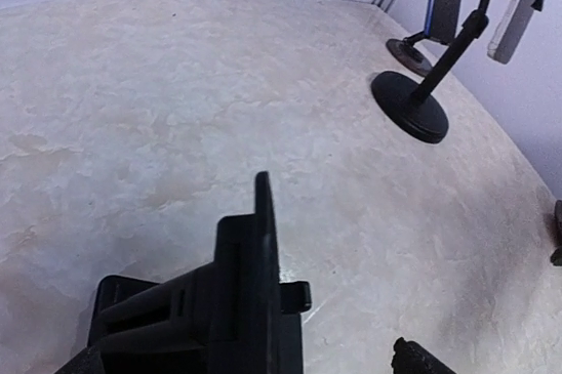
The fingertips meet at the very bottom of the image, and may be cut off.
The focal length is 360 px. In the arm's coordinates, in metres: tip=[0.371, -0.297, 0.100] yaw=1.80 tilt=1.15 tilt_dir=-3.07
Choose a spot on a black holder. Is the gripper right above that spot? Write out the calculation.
Black holder: at (225, 314)
Where the gripper would land: (249, 368)
Gap right in the picture ≈ -0.011 m
Gap up in the picture ≈ 0.012 m
Picture right, in the arm's axes = (cos(yaw), sin(yaw)) = (cos(1.80), sin(1.80)) = (-0.227, 0.974)
Picture up, in the arm's axes = (-sin(yaw), cos(yaw)) = (-0.974, -0.227)
Move = gap right × picture right + gap up × picture up = -0.011 × (-0.227, 0.974) + 0.012 × (-0.974, -0.227) = (-0.009, -0.013) m
Goal = tip + move = (0.371, -0.297) + (-0.009, -0.013) = (0.362, -0.310) m
Distance to move = √((-0.009)² + (-0.013)²) = 0.016 m
Lined up (within 0.02 m)? 0.016 < 0.02, so yes
